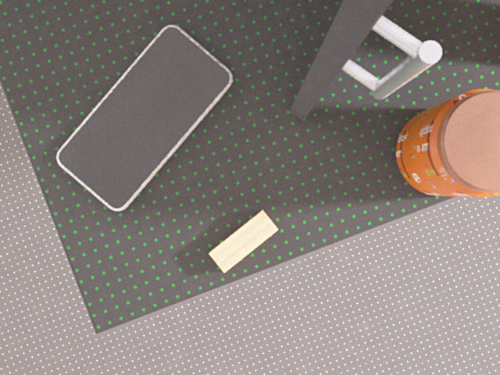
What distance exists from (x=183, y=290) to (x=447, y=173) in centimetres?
25.0

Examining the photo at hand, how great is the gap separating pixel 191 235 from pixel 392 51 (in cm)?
22.8

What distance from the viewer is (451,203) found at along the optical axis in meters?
1.57

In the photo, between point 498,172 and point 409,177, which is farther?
point 409,177

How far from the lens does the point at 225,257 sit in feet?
2.16

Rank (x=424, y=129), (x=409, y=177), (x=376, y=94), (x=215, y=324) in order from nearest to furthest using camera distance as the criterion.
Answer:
1. (x=376, y=94)
2. (x=424, y=129)
3. (x=409, y=177)
4. (x=215, y=324)

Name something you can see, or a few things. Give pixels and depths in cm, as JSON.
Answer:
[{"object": "phone", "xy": [144, 118], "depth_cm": 67.0}]

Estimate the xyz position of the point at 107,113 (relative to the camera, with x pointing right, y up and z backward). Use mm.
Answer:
(-118, 61, -670)

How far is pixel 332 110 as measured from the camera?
26.68 inches

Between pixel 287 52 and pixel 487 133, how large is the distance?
0.21m

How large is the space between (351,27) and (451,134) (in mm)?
236

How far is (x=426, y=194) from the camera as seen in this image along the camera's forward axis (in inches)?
26.67

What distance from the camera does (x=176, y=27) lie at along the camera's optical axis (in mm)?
670

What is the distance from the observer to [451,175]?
0.53 metres

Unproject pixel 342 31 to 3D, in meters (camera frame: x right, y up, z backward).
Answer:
(0.037, 0.062, -0.323)

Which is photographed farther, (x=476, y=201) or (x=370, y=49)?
(x=476, y=201)

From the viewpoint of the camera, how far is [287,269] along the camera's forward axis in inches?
61.94

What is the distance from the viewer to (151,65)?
0.67 meters
